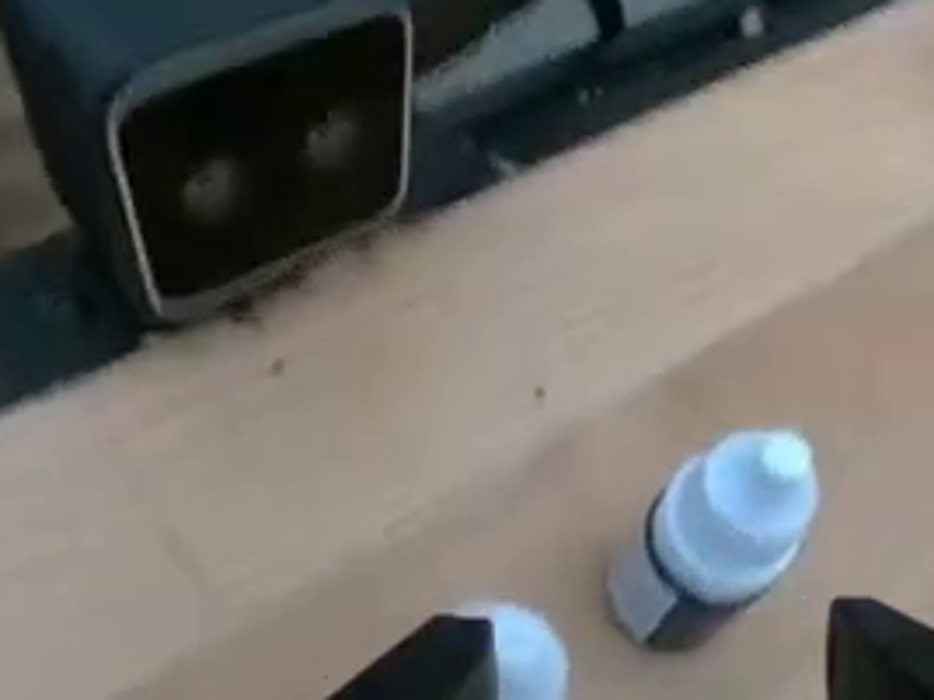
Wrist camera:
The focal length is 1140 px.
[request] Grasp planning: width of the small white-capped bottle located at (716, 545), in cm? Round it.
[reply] 2 cm
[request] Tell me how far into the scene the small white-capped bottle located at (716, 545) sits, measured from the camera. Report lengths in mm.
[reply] 137 mm
